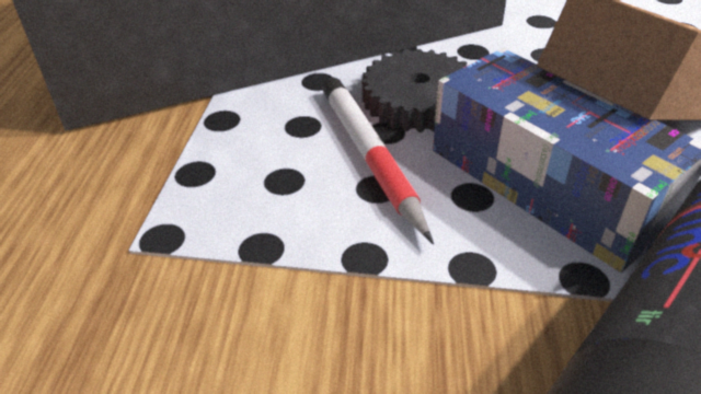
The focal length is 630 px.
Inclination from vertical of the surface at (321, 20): 0 degrees
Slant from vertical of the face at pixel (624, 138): 90 degrees
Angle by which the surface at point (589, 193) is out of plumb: 0 degrees
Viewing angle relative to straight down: 47 degrees
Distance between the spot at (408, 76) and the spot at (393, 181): 7.5 centimetres
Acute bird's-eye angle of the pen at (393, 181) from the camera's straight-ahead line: 19 degrees
